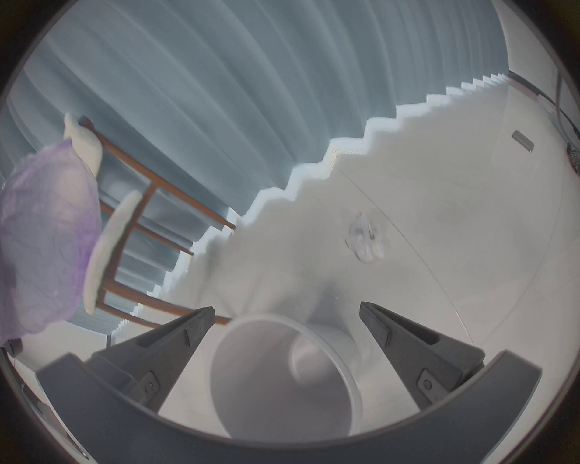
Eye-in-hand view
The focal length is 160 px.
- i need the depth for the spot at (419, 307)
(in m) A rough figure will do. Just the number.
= 0.27
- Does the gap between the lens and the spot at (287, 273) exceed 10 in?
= yes
